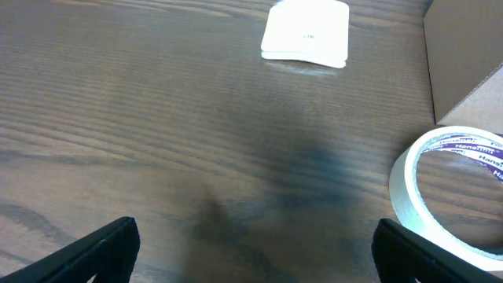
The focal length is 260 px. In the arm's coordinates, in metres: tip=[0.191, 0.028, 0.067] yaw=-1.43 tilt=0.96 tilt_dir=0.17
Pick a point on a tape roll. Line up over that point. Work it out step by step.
Tape roll: at (475, 144)
Going straight down, the gripper lands at: (255, 253)
Error right in the image ≈ 0.155 m
Error up in the image ≈ 0.069 m
Image right, in the arm's axes = (cos(yaw), sin(yaw)) = (cos(-1.43), sin(-1.43)) = (0.140, -0.990)
Image up, in the arm's axes = (-sin(yaw), cos(yaw)) = (0.990, 0.140)
Move = error right × image right + error up × image up = 0.155 × (0.140, -0.990) + 0.069 × (0.990, 0.140) = (0.090, -0.144) m
New position = tip + move = (0.191, 0.028) + (0.090, -0.144) = (0.281, -0.116) m
Distance to move = √(0.090² + (-0.144)²) = 0.170 m
Lined up before the move (within 0.02 m)? 0.170 ≥ 0.02, so no
